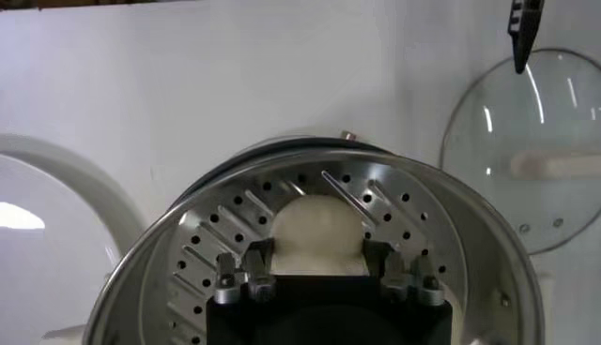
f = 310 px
pixel (380, 208) vs pixel (157, 157) farther: pixel (157, 157)
real distance pixel (358, 315) to pixel (534, 132): 427 millimetres
pixel (408, 191)-to-pixel (534, 132) depth gap: 168 millimetres
